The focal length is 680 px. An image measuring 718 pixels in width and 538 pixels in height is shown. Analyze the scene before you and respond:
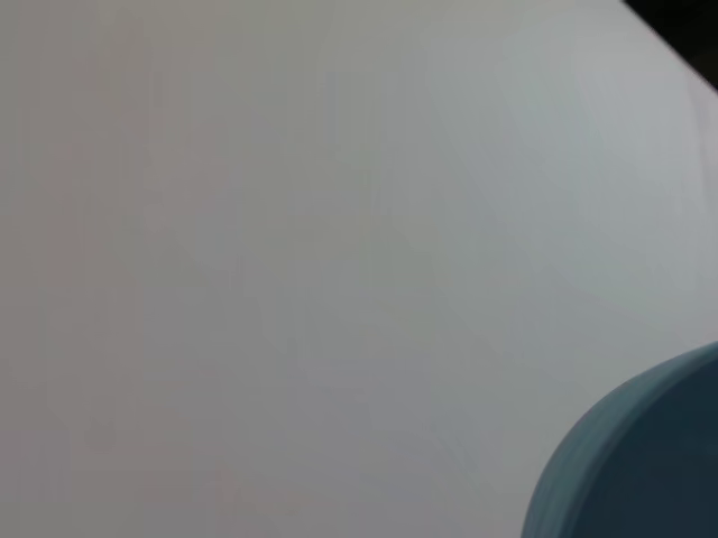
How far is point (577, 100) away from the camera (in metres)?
0.61

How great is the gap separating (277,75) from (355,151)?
72 mm

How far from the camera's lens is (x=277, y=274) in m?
0.42

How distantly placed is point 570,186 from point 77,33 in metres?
0.39

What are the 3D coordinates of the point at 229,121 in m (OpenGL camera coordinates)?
(-0.077, 0.095, -0.432)

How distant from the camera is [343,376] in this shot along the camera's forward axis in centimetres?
42.2

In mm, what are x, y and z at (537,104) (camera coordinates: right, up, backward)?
(157, 142, -581)

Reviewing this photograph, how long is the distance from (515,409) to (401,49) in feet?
0.92

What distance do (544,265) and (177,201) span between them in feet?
0.94

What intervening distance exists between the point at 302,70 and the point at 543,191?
21.8 centimetres

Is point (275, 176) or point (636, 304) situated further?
point (636, 304)

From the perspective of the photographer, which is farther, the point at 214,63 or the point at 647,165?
the point at 647,165

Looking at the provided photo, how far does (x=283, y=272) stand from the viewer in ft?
1.38

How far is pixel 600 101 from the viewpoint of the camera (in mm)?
624

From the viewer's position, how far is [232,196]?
0.42 meters

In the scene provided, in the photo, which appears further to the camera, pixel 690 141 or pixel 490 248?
pixel 690 141

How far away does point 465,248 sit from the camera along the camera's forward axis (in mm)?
498

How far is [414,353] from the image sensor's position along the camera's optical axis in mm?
452

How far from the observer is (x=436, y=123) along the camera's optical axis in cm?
51.8

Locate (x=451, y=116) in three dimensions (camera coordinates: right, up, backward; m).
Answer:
(0.077, 0.121, -0.528)

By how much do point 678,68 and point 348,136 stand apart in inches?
16.26
